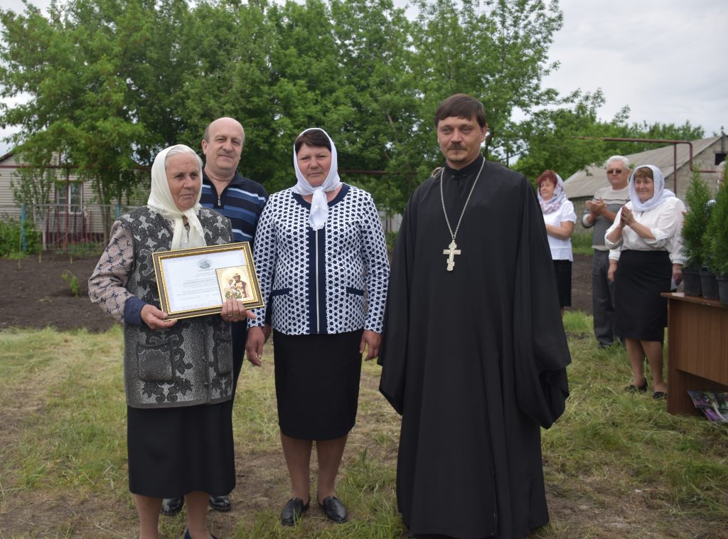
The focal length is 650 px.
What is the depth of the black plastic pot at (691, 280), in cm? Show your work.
Edges: (691, 268), (692, 296)
Real size ≈ 20.8 cm
Apparent size = √((692 − 691)² + (296 − 268)²) = 28 px
Depth = focal length × real size / apparent size = 650 × 20.8 / 28 = 482.9 cm
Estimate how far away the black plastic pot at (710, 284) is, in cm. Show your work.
Edges: (708, 270), (710, 299)
Real size ≈ 20.5 cm
Apparent size = √((710 − 708)² + (299 − 270)²) = 29 px
Depth = focal length × real size / apparent size = 650 × 20.5 / 29 = 459.5 cm
